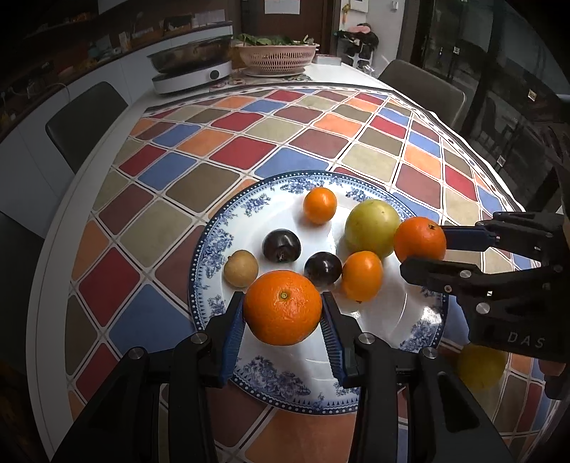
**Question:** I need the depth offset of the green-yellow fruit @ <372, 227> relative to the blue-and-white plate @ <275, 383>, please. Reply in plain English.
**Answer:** Estimated 3.4 cm.

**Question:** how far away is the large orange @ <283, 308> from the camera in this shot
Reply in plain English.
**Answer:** It's roughly 9.4 cm from the lens.

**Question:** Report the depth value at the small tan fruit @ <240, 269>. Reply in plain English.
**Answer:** About 15.1 cm.

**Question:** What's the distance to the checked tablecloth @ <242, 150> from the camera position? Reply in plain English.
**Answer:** Roughly 27.0 cm.

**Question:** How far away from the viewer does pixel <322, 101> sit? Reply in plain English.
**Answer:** Around 38.1 cm.

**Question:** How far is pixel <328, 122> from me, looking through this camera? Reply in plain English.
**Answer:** I'd say 32.1 cm.

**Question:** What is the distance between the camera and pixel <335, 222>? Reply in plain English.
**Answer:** I'd say 19.8 cm.

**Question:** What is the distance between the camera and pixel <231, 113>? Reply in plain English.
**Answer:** Looks like 34.2 cm.

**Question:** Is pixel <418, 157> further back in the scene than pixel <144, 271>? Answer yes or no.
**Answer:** yes

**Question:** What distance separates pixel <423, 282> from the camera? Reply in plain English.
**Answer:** 11.5 cm or so.

